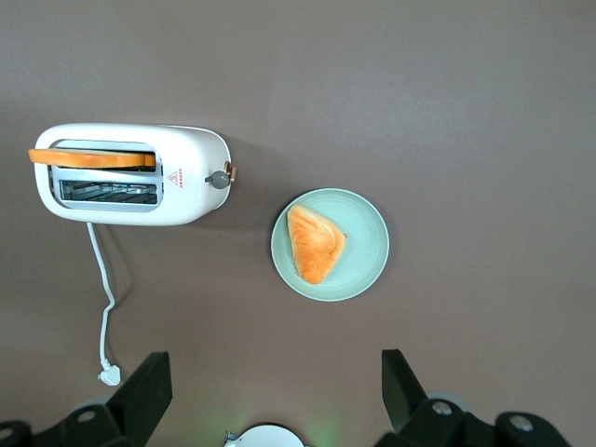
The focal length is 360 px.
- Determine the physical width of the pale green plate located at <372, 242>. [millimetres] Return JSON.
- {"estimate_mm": 200}
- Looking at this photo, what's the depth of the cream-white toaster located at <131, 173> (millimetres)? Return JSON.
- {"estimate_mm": 458}
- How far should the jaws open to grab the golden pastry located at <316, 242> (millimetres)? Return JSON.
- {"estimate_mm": 100}
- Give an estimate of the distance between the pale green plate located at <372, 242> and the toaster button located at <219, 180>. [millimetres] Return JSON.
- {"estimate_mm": 288}
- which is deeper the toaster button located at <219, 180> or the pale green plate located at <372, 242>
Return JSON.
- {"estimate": "pale green plate"}
